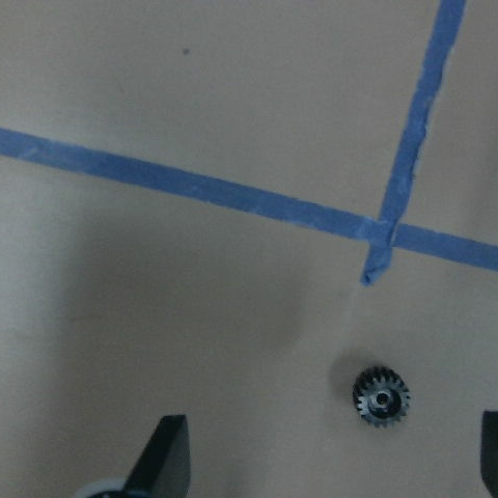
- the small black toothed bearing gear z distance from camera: 8 inches
